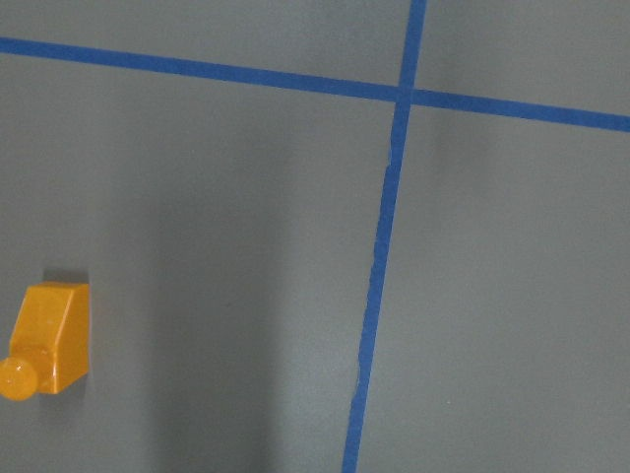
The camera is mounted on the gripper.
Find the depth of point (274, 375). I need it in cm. It's roughly 31.6 cm from the lens.
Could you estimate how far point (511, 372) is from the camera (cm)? I'd say 31.2 cm.
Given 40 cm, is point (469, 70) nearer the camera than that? yes
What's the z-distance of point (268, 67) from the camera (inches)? It's roughly 11.7 in from the lens.
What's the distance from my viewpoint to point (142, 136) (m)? The depth is 0.304 m.
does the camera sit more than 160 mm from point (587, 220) yes
